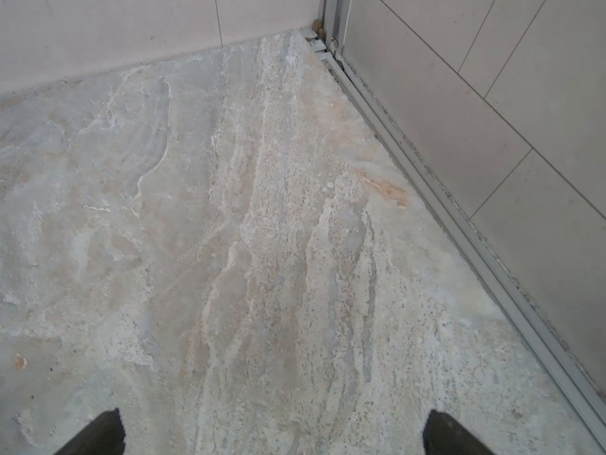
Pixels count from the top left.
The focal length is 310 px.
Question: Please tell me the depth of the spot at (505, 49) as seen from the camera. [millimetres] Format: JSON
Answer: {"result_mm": 275}

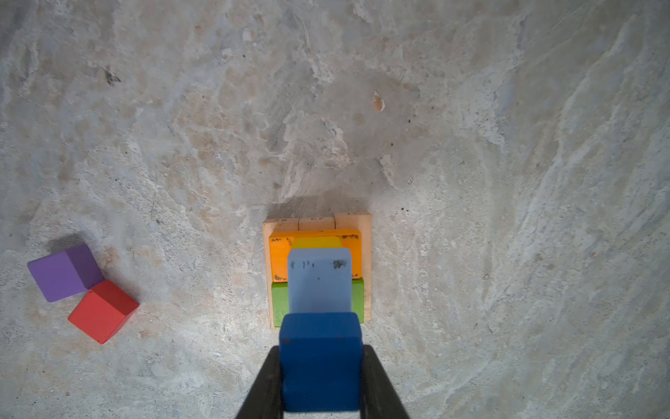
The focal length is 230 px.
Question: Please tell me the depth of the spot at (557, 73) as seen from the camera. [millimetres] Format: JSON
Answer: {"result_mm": 159}

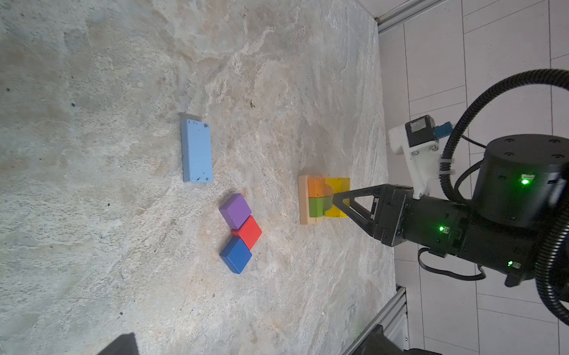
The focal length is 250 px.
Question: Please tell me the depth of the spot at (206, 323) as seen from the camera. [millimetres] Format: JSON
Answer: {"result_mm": 253}

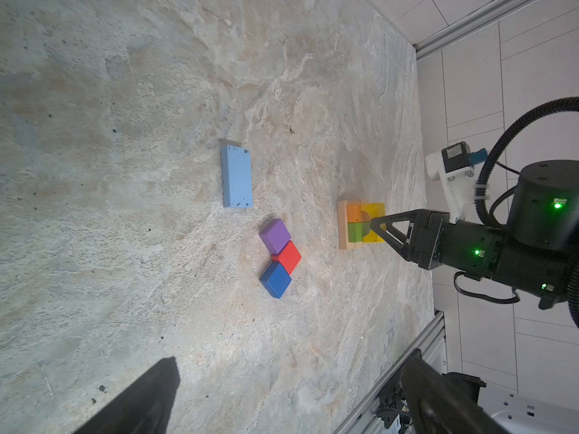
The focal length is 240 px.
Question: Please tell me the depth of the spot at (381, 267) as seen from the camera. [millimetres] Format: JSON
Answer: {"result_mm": 498}

